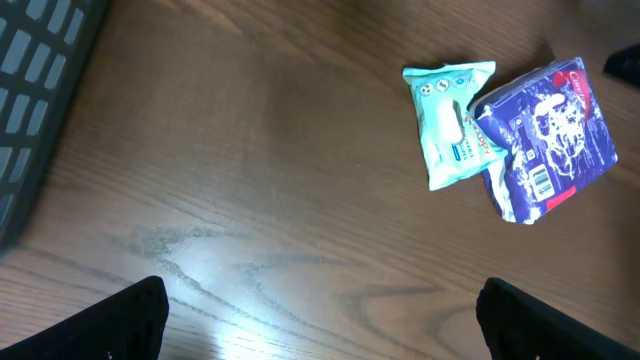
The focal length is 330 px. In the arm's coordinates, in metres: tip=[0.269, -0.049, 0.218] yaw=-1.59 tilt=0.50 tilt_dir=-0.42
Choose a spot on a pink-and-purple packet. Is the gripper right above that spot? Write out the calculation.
Pink-and-purple packet: at (538, 116)
Going straight down, the gripper lands at: (272, 214)
Gap right in the image ≈ 0.245 m
Gap up in the image ≈ 0.097 m
Image right, in the arm's axes = (cos(yaw), sin(yaw)) = (cos(-1.59), sin(-1.59)) = (-0.019, -1.000)
Image up, in the arm's axes = (-sin(yaw), cos(yaw)) = (1.000, -0.019)
Move = gap right · image right + gap up · image up = 0.245 · (-0.019, -1.000) + 0.097 · (1.000, -0.019) = (0.092, -0.247) m
New position = tip + move = (0.269, -0.049) + (0.092, -0.247) = (0.361, -0.296) m
Distance to move = √(0.092² + (-0.247)²) = 0.264 m
Lined up (within 0.02 m)? 0.264 ≥ 0.02, so no
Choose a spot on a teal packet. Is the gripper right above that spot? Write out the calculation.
Teal packet: at (461, 151)
Going straight down, the gripper lands at: (272, 214)
Gap right in the image ≈ 0.184 m
Gap up in the image ≈ 0.065 m
Image right, in the arm's axes = (cos(yaw), sin(yaw)) = (cos(-1.59), sin(-1.59)) = (-0.019, -1.000)
Image up, in the arm's axes = (-sin(yaw), cos(yaw)) = (1.000, -0.019)
Move = gap right · image right + gap up · image up = 0.184 · (-0.019, -1.000) + 0.065 · (1.000, -0.019) = (0.062, -0.185) m
New position = tip + move = (0.269, -0.049) + (0.062, -0.185) = (0.331, -0.234) m
Distance to move = √(0.062² + (-0.185)²) = 0.195 m
Lined up (within 0.02 m)? 0.195 ≥ 0.02, so no
